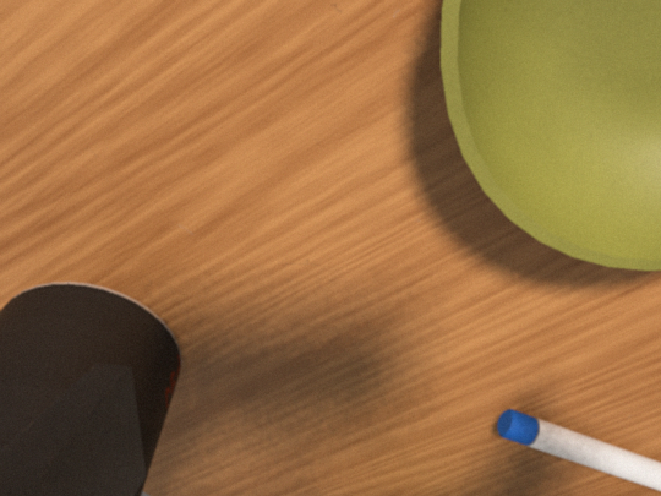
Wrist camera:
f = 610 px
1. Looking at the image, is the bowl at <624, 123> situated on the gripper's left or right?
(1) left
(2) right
2
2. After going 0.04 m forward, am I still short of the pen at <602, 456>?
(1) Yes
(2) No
1
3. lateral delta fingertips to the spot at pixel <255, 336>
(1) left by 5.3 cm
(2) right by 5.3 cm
1
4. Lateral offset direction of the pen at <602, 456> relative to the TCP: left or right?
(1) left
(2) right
2
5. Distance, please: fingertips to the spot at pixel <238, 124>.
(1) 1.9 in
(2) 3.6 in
2
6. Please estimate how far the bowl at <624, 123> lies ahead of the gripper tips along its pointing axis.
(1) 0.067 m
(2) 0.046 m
1
